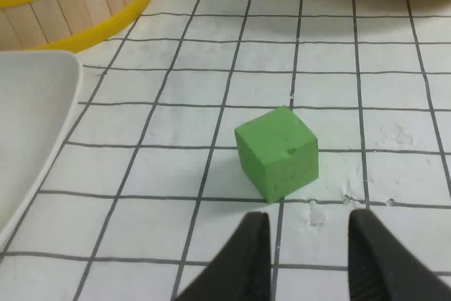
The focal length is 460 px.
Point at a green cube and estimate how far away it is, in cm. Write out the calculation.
Location: (276, 138)
Edge pixels: (259, 117), (299, 188)
Size in the image = √((299 − 259)² + (188 − 117)²) = 81 px
True size ≈ 4.3 cm
Depth = focal length × true size / size in the image = 460 × 4.3 / 81 = 24.4 cm
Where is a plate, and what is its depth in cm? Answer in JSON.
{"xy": [15, 86], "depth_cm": 30.9}
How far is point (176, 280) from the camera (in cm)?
21.9
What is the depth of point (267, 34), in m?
0.36
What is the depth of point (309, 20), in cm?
37.7
